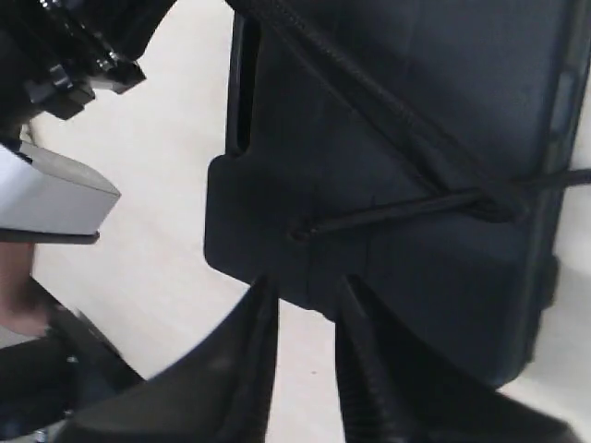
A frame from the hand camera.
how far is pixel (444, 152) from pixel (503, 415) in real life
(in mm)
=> About 157 mm.
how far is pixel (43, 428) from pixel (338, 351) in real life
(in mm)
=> About 581 mm.
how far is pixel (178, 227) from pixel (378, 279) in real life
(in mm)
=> About 256 mm.
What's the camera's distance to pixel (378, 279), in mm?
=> About 234 mm.
